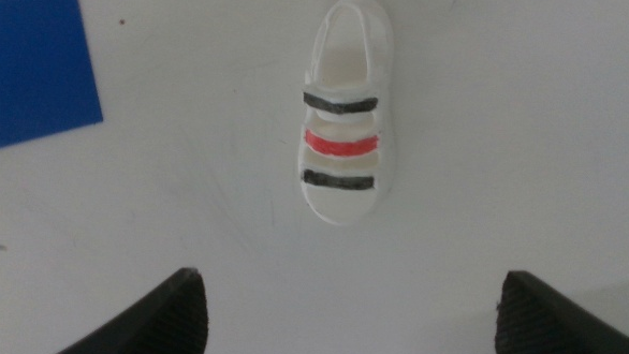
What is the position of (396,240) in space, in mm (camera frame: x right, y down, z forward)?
(50, 39, 295)

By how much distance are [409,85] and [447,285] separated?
122 mm

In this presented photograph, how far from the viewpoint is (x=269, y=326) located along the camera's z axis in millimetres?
315

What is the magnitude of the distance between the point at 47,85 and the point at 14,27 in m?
0.05

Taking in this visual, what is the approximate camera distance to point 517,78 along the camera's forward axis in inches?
10.84

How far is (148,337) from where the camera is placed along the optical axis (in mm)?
84

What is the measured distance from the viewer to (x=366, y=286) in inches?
11.83

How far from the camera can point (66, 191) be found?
0.33m

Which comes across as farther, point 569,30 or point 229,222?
point 229,222

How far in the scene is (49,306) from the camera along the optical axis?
0.34m

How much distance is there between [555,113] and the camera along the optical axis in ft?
0.90

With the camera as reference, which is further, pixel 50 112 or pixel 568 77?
pixel 50 112

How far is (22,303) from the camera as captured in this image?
13.65 inches

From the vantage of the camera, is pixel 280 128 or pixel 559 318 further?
pixel 280 128

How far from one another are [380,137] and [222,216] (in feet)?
0.39

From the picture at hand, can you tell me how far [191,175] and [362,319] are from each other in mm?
142

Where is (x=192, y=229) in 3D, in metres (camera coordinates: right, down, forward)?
(-0.079, 0.034, 0.319)

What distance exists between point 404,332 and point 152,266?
168mm

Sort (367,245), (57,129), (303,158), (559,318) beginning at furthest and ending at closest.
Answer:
(57,129) > (367,245) > (303,158) > (559,318)

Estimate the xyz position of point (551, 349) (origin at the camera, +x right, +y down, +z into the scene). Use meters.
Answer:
(0.046, 0.033, 0.094)

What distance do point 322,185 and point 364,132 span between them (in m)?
0.04

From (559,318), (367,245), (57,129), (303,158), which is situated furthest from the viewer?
(57,129)

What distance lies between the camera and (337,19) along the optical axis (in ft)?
0.96
